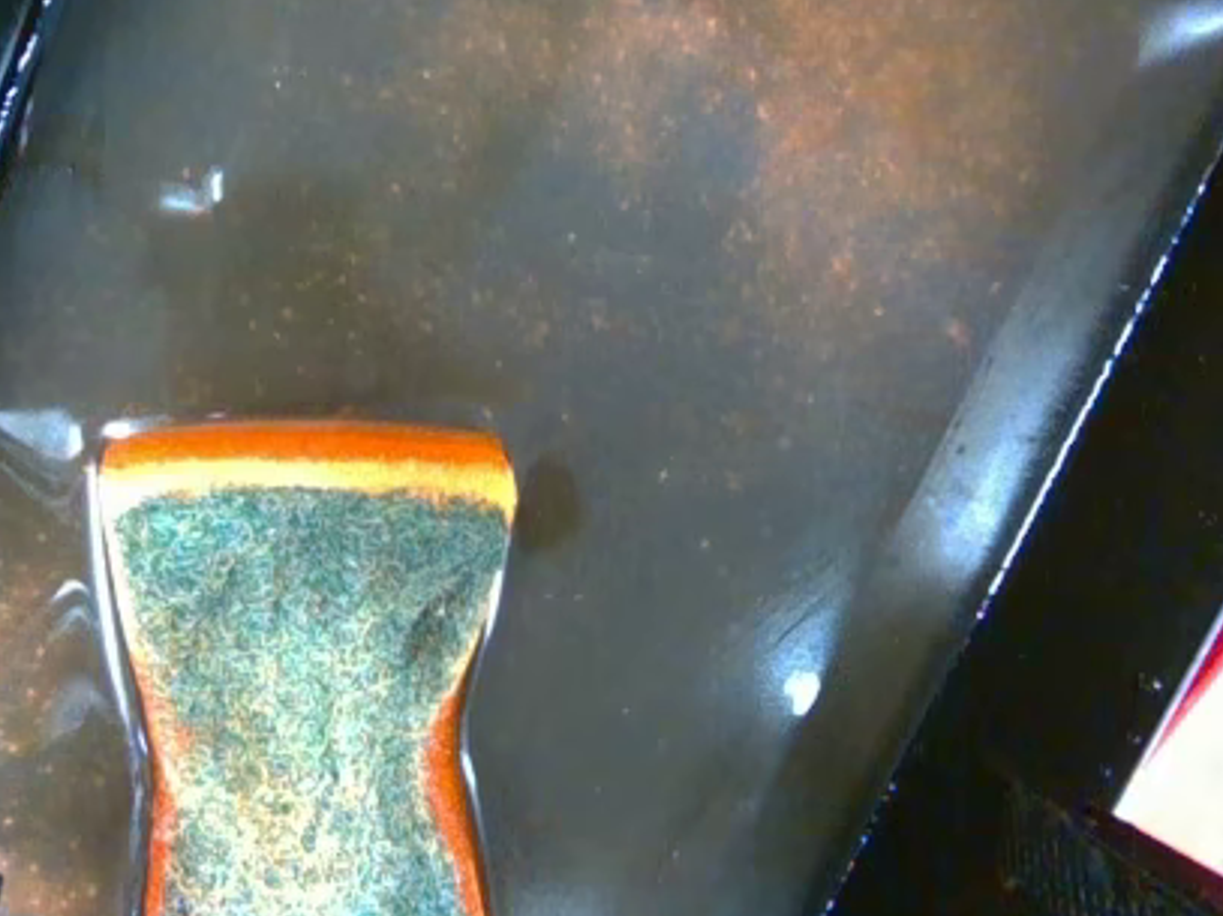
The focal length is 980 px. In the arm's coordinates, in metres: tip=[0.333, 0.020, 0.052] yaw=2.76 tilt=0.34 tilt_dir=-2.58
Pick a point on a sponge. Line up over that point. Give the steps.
Sponge: pixel (301, 707)
Spot straight below the gripper: (407, 671)
Gap right in the picture ~ -0.014 m
Gap up in the picture ~ -0.005 m
Picture right, in the arm's axes = (cos(yaw), sin(yaw)) = (cos(2.76), sin(2.76)) = (-0.928, 0.372)
Picture up, in the arm's axes = (-sin(yaw), cos(yaw)) = (-0.372, -0.928)
Move = gap right * picture right + gap up * picture up = -0.014 * (-0.928, 0.372) + (-0.005) * (-0.372, -0.928) = (0.015, -0.001) m
New position = tip + move = (0.333, 0.020) + (0.015, -0.001) = (0.348, 0.019) m
Length of the move = sqrt(0.015**2 + (-0.001)**2) = 0.015 m
Lined up before moving (within 0.02 m)? 0.015 < 0.02, so yes
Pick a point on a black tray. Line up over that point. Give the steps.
Black tray: pixel (948, 373)
Spot straight below the gripper: (407, 671)
Gap right in the picture ~ 0.095 m
Gap up in the picture ~ 0.036 m
Picture right, in the arm's axes = (cos(yaw), sin(yaw)) = (cos(2.76), sin(2.76)) = (-0.928, 0.372)
Picture up, in the arm's axes = (-sin(yaw), cos(yaw)) = (-0.372, -0.928)
Move = gap right * picture right + gap up * picture up = 0.095 * (-0.928, 0.372) + 0.036 * (-0.372, -0.928) = (-0.102, 0.002) m
New position = tip + move = (0.333, 0.020) + (-0.102, 0.002) = (0.231, 0.022) m
Length of the move = sqrt((-0.102)**2 + 0.002**2) = 0.102 m
Lined up before moving (within 0.02 m)? 0.102 >= 0.02, so no
